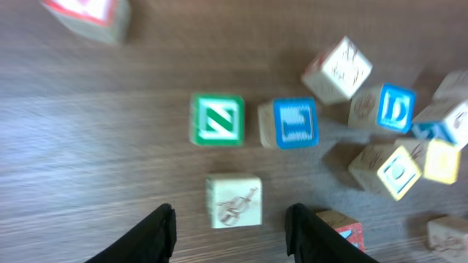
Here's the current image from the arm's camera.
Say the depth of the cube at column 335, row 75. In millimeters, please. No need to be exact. 165
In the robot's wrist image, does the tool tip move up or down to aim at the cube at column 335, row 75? up
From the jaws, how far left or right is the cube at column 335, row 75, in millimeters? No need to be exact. right by 70
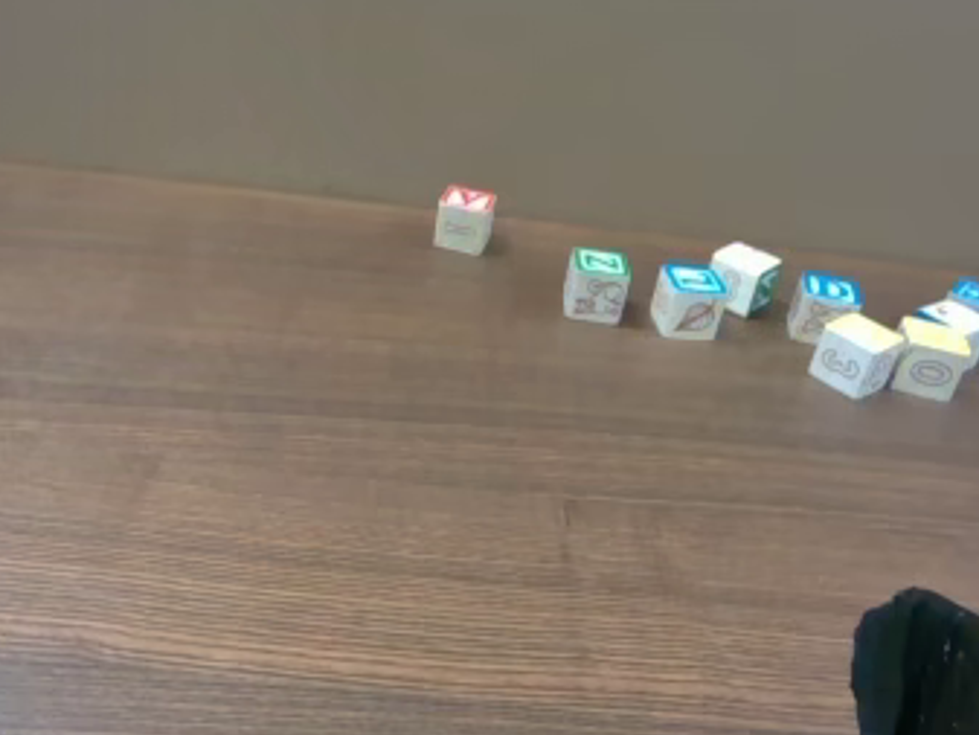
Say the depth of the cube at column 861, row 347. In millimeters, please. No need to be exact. 474
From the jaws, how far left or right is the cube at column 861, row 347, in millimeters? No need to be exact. right by 218
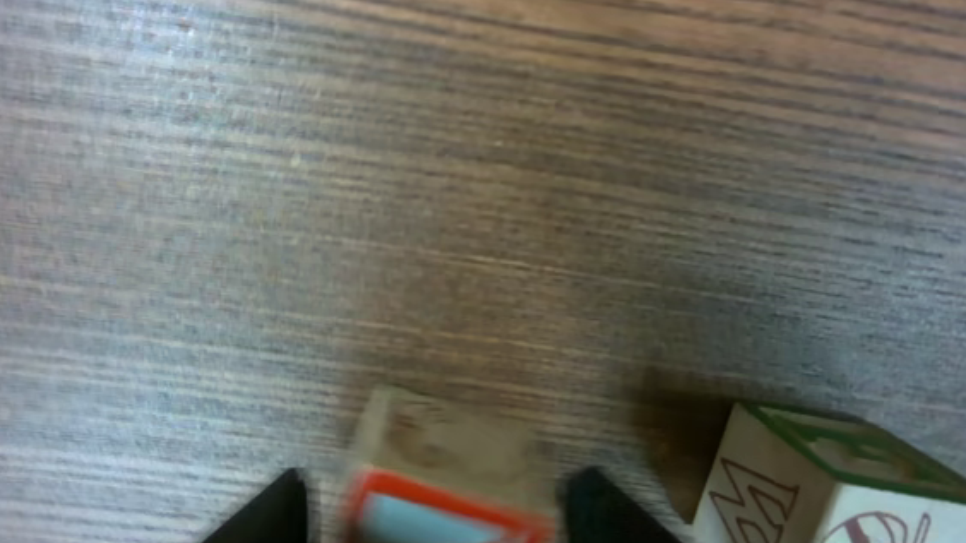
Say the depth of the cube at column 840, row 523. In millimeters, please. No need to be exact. 81
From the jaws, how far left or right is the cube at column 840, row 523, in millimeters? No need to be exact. right by 59
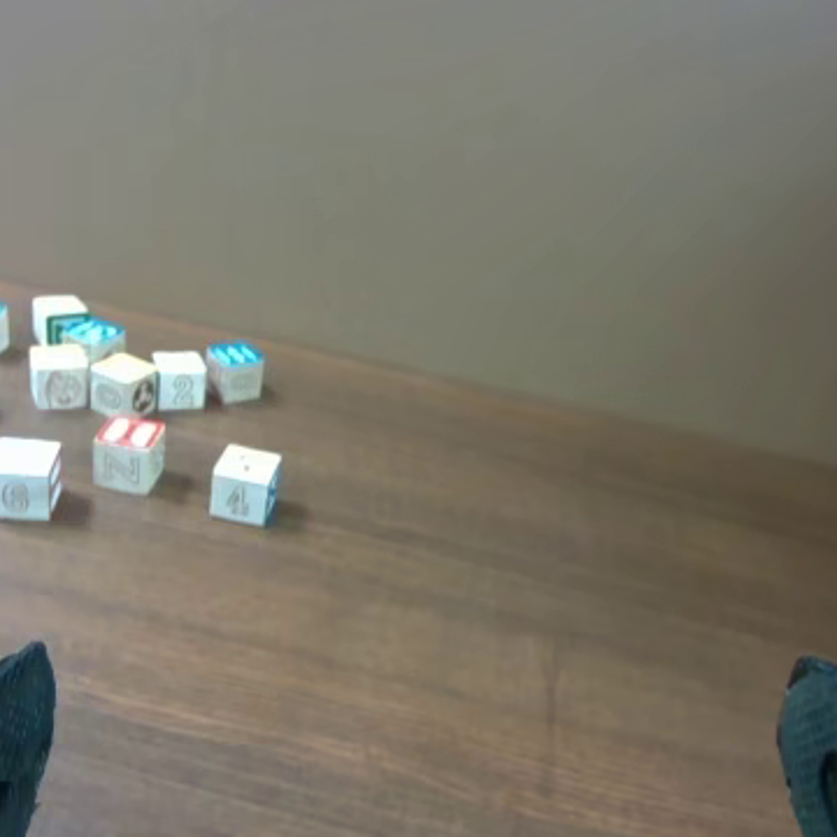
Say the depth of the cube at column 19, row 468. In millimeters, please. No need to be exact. 363
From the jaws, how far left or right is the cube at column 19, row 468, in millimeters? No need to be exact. left by 195
